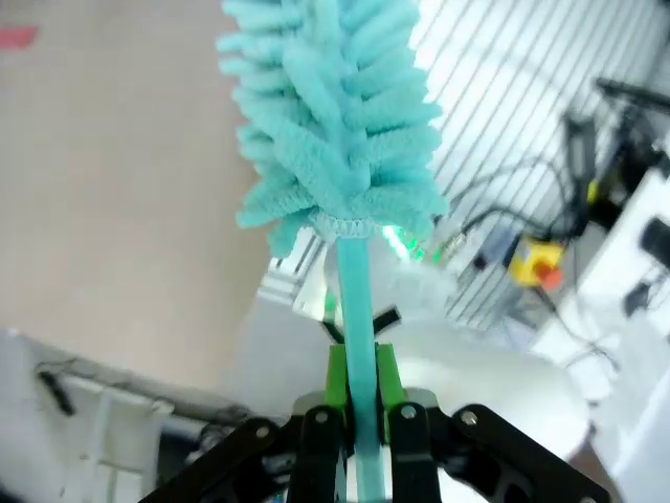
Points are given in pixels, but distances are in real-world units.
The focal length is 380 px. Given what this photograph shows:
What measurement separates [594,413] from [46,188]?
0.994 meters

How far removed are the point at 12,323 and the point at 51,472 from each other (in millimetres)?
2963

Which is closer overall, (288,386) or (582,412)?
(582,412)

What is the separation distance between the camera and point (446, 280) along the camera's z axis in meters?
0.526

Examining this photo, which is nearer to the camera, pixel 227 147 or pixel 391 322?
pixel 227 147

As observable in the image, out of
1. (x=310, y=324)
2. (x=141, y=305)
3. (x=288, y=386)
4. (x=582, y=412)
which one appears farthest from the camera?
(x=288, y=386)

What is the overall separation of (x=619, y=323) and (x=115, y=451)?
2.623 m

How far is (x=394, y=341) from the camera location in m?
0.375

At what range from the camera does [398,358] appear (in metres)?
0.354

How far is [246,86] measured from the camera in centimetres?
10.2

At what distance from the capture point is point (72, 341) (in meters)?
0.404

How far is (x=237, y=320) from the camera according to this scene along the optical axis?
43.2cm

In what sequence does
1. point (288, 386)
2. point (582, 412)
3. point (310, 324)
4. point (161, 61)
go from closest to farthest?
point (582, 412) < point (161, 61) < point (310, 324) < point (288, 386)

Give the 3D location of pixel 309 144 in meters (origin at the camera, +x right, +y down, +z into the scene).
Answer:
(-0.007, -0.029, 0.095)

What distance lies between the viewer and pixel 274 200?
0.106 m

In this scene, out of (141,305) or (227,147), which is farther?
(141,305)

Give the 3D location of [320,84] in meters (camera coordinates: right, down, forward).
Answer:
(-0.004, -0.045, 0.092)

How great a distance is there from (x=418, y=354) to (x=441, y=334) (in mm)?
36

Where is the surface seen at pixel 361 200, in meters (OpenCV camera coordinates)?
(0.006, -0.015, 0.103)

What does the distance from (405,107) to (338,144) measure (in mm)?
22

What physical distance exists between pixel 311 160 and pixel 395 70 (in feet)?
0.119

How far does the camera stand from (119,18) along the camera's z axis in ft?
0.786

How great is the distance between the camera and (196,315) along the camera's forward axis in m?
0.418
